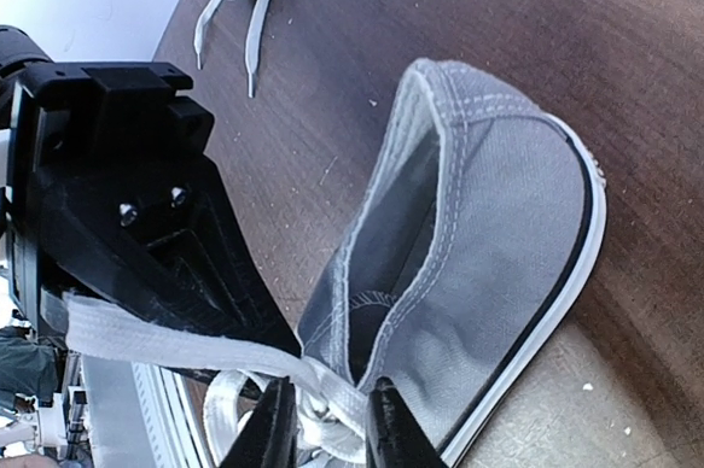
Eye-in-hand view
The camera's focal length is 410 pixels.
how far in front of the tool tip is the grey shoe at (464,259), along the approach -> Roughly 25 mm ahead of the tips.
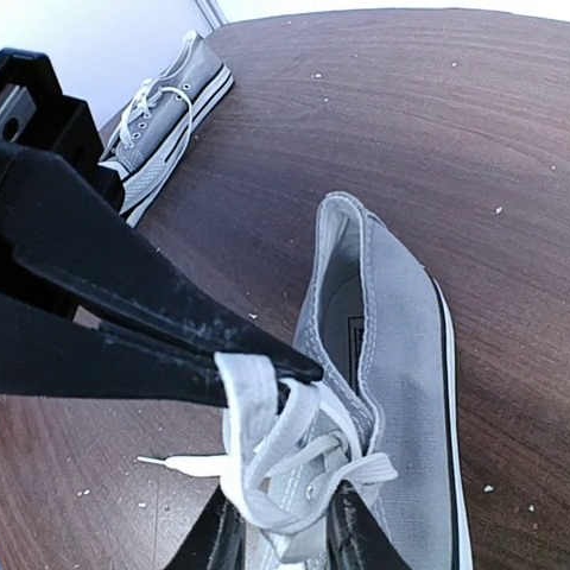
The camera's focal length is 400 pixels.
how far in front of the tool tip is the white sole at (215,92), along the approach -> Roughly 410 mm ahead of the tips.
